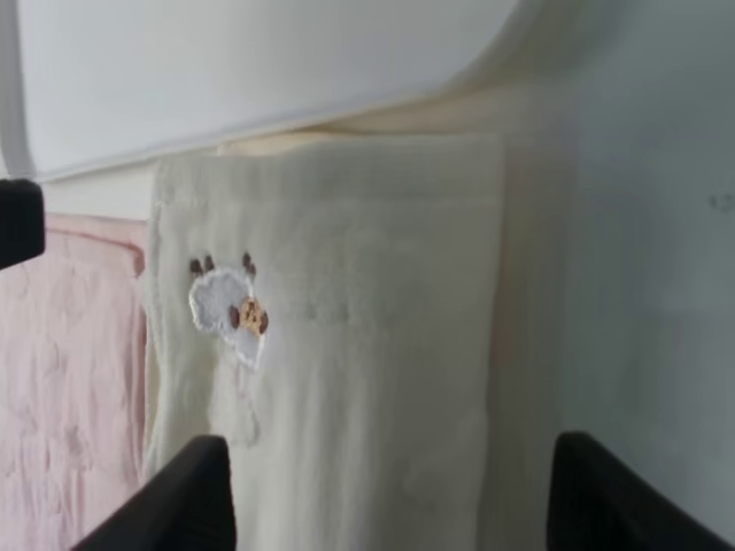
what is distance of point <364, 149> to the camera
No need to be exact. Answer in a sentence.
=> That's 16 cm.
what is distance of point <652, 210> to the camera
No need to be exact. Answer in a sentence.
=> That's 15 cm.
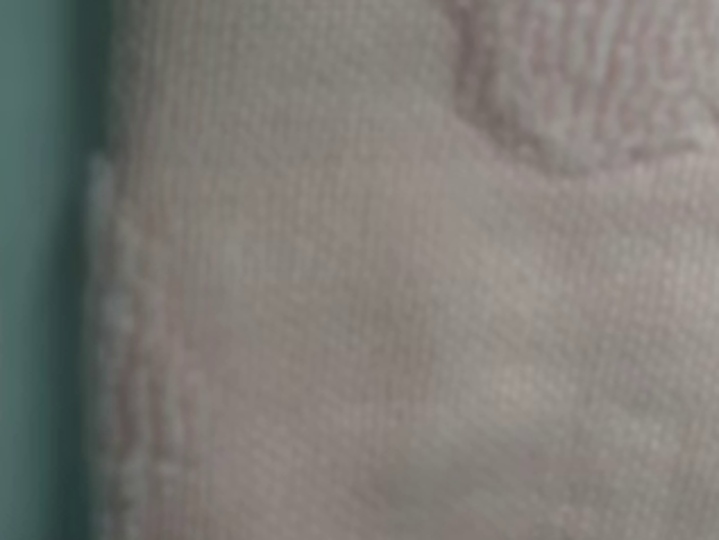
what is distance of point <466, 76> to the camera
No need to be exact. Answer in a sentence.
=> That's 11 cm.
what is distance of point <332, 488> to the camera
No need to be exact. Answer in a sentence.
=> That's 11 cm.
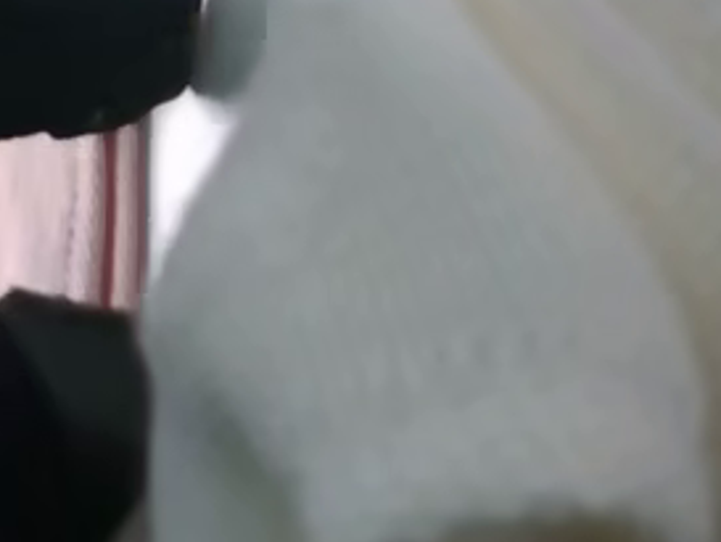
what is distance of point <9, 59> to the camera
No need to be exact. Answer in a sentence.
=> That's 18 cm.
what is distance of point <14, 149> to the camera
No need to be exact. Answer in a sentence.
=> That's 26 cm.
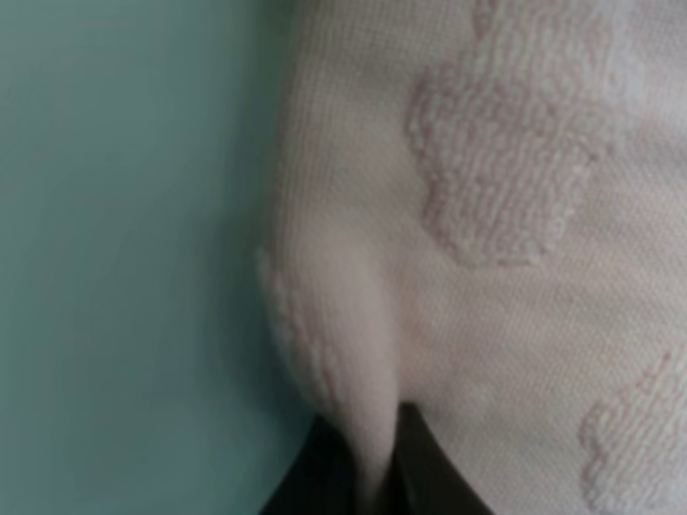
what is distance of point <177, 281> to the camera
No need to be exact. Answer in a sentence.
=> That's 11 cm.
what is distance of point <100, 317> to the camera
No need to be exact. Answer in a sentence.
=> That's 11 cm.
